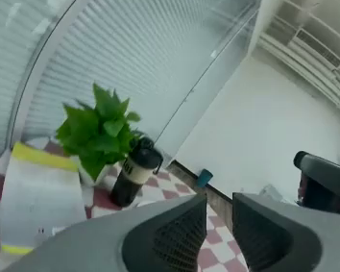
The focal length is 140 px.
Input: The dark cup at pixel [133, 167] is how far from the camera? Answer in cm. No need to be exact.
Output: about 39 cm
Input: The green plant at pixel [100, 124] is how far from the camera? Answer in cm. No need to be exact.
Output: about 32 cm
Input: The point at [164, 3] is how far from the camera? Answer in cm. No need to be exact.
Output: about 48 cm
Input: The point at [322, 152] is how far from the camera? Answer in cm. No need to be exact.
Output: about 178 cm
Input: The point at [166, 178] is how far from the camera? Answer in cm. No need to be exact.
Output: about 73 cm
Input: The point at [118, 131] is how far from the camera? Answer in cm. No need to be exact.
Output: about 28 cm
